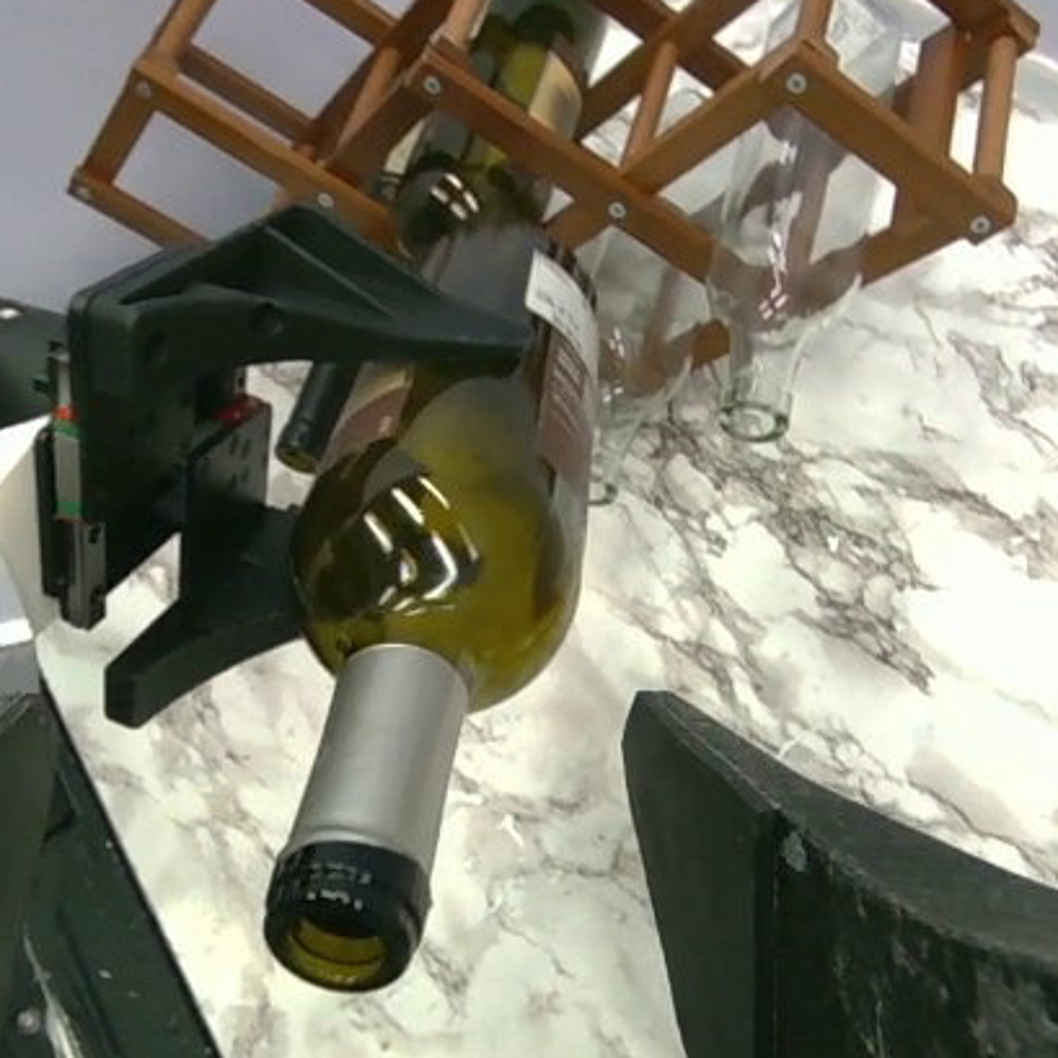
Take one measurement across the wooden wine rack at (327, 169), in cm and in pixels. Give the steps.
True span ≈ 43.3 cm
Opposite edges: (109, 112), (1010, 112)
Apparent span = 1010 − 109 = 901 px
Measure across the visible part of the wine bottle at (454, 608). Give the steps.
True span ≈ 6.4 cm
Opposite edges: (301, 593), (569, 620)
Apparent span = √((569 − 301)² + (620 − 593)²) = 269 px
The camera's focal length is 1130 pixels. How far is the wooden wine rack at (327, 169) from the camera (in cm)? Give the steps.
Depth = focal length × true span / apparent span = 1130 × 43.3 / 901 = 54.3 cm
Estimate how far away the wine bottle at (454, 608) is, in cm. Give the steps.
Depth = focal length × true span / apparent span = 1130 × 6.4 / 269 = 26.9 cm
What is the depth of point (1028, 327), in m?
0.616
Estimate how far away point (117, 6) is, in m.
0.710
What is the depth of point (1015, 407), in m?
0.595
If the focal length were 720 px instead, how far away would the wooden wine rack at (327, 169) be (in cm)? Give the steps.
Depth = focal length × true span / apparent span = 720 × 43.3 / 901 = 34.6 cm
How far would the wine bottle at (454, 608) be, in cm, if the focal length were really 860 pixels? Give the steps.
Depth = focal length × true span / apparent span = 860 × 6.4 / 269 = 20.5 cm
